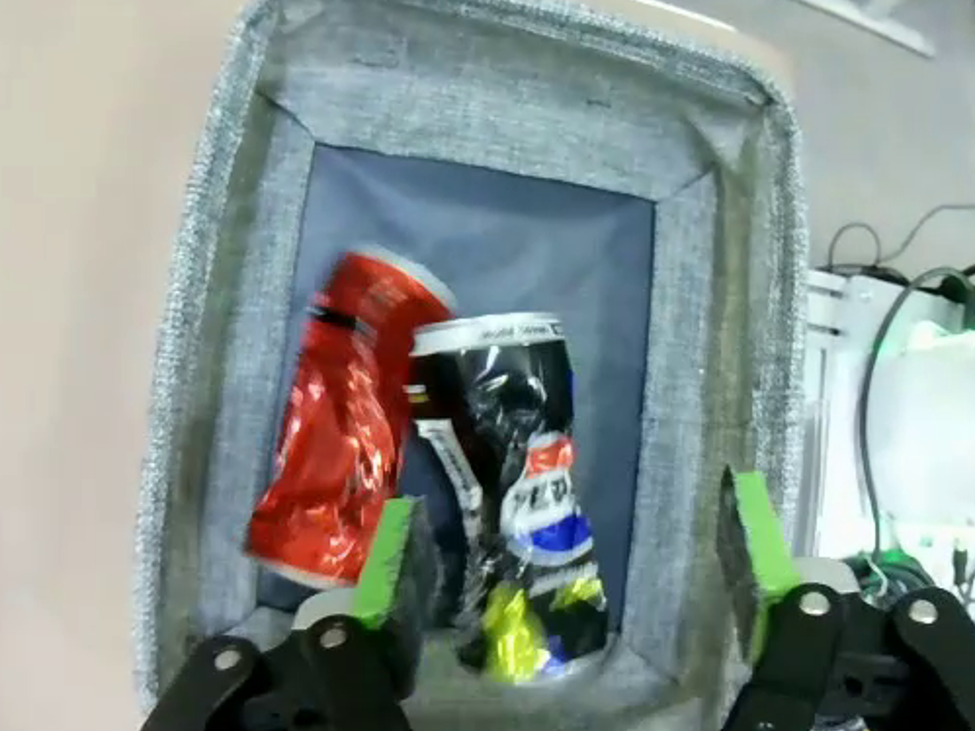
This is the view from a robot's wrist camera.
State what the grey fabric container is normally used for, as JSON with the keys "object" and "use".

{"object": "grey fabric container", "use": "storing or holding items"}

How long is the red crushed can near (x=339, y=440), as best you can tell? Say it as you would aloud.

twelve centimetres

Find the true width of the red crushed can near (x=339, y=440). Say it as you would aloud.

five centimetres

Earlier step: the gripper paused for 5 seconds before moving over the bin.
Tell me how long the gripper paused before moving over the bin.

The gripper paused for 5 seconds.

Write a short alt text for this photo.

Two crushed drink cans lie in a grey fabric bin below a robotic gripper with green-edged fingers.

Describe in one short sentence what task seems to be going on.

The gripper seems to be putting crushed cans into a fabric bin or taking them out.

